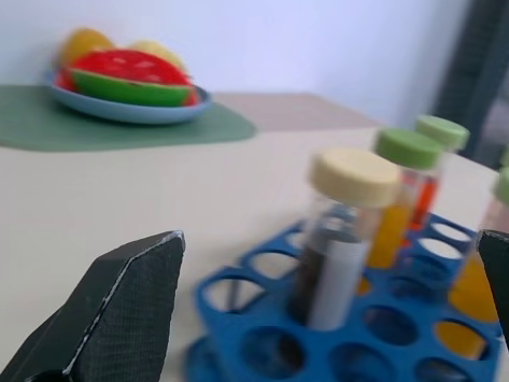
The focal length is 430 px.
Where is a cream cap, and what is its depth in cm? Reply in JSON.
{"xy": [355, 178], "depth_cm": 16.6}
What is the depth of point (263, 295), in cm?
19.7
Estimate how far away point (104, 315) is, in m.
0.06
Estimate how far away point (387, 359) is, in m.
0.17
